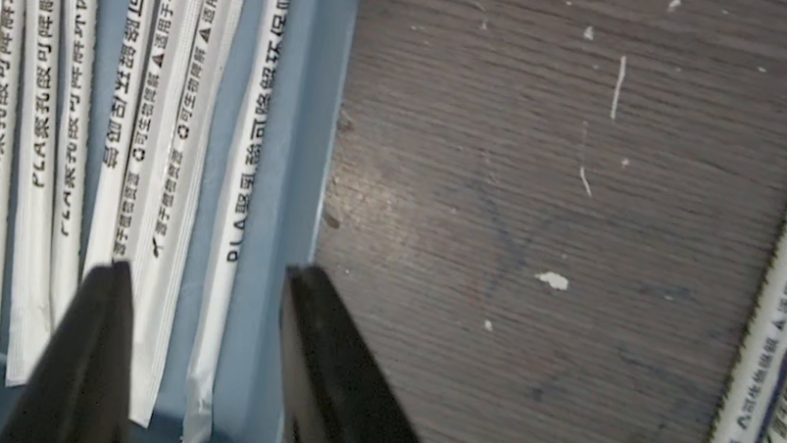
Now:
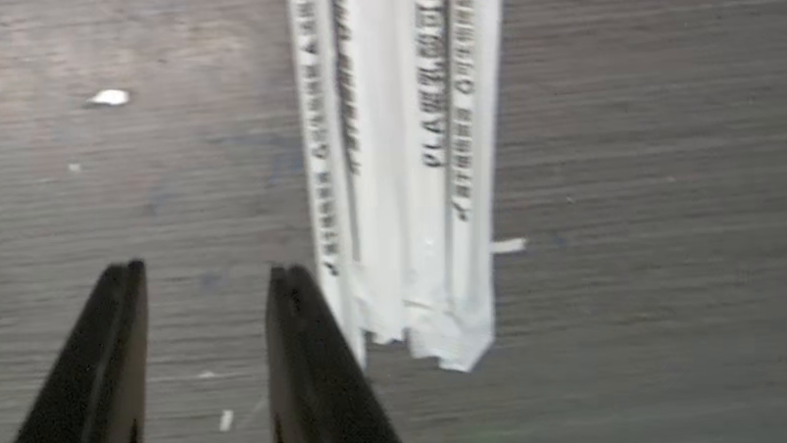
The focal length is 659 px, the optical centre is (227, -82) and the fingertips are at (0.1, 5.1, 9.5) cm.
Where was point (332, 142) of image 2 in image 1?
[755, 416]
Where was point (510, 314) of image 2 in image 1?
out of view
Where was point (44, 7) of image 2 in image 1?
[535, 180]
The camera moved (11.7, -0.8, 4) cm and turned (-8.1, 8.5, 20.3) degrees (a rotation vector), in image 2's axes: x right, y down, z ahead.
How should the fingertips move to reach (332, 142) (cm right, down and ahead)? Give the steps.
In image 1: (755, 416)
Lens distortion: small
Corrected for the turn = (755, 416) rotated by (8.1, -8.5, -20.3) degrees = (681, 86)
Parallax in x = 681 - 332 = 349 px
Pixels from centre = 681 - 227 = 454 px
Depth = (focal length × move right - pixels from centre × move ahead) / parallax = (659 × 11.7 - 454 × 4) / 349 = (7710.3 - 1816) / 349 = 5894.3 / 349 = 16.9 cm
Right of the camera ≈ 2.7 cm
Down from the camera ≈ 5.4 cm
From the fingertips = (right, down, depth) - fingertips = (2.7, 5.4, 16.9) - (0.1, 5.1, 9.5) = (2.6, 0.3, 7.4) cm
Between the fingers? no
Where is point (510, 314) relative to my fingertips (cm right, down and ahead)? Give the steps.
In image 1: out of view, so can't triangulate
Depth by eye ≈ 19.4 cm
Right of the camera ≈ 8.4 cm
Down from the camera ≈ 10.9 cm
From the fingertips = (right, down, depth) - fingertips = (8.4, 10.9, 19.4) - (0.1, 5.1, 9.5) = (8.3, 5.8, 9.9) cm
Between the fingers? no
